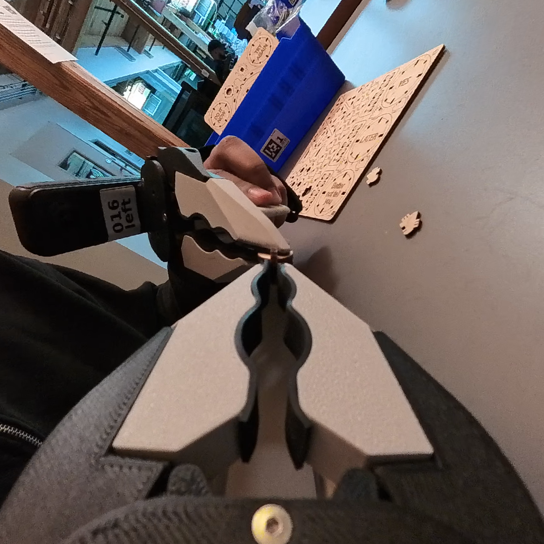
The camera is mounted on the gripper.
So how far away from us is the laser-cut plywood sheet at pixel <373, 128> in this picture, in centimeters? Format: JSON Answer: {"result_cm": 34.1}
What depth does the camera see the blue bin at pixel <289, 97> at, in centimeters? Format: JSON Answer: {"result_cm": 49.6}
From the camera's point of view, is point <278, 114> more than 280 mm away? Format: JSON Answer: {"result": true}
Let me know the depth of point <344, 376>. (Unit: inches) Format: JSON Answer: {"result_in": 3.1}
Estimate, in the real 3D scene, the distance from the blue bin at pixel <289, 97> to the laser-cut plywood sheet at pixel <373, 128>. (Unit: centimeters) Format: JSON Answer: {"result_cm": 20.1}
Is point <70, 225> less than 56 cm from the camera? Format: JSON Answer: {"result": true}
